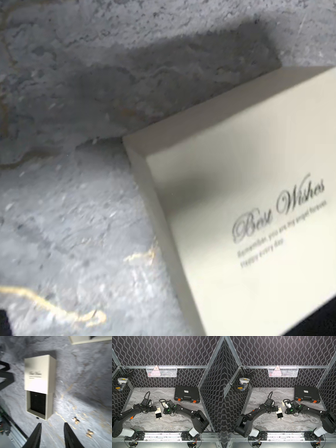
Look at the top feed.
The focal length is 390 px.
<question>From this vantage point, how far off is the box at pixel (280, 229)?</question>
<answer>13.9 centimeters</answer>
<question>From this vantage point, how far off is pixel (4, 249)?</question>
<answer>14.8 centimeters</answer>
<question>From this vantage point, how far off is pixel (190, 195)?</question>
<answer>12.6 centimeters</answer>
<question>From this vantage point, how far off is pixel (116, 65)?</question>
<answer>14.5 centimeters</answer>
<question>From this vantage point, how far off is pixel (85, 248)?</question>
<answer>15.7 centimeters</answer>
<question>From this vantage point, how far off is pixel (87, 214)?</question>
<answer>15.4 centimeters</answer>
